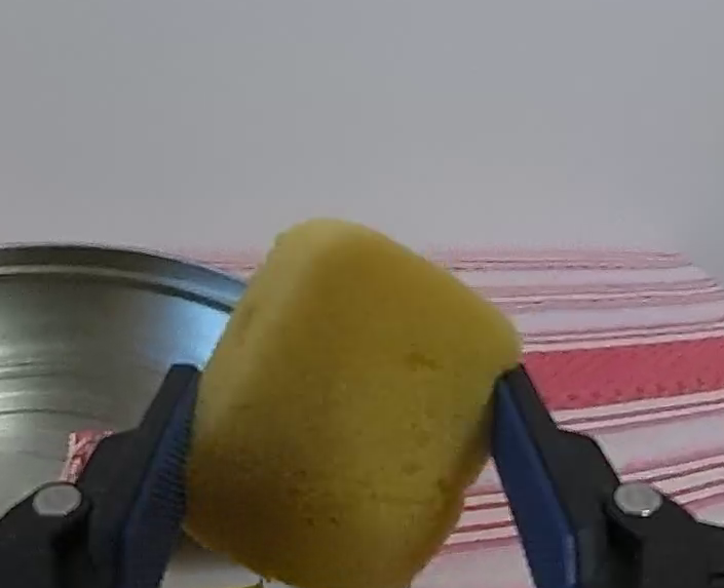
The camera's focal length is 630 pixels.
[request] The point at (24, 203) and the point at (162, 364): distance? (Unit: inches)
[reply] 8.0
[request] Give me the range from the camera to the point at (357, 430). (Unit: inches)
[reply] 4.0
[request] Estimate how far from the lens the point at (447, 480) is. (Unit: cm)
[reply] 11.0
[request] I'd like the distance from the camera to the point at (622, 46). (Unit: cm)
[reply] 37.3
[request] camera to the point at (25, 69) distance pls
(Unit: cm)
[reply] 33.3
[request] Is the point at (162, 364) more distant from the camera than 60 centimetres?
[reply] no
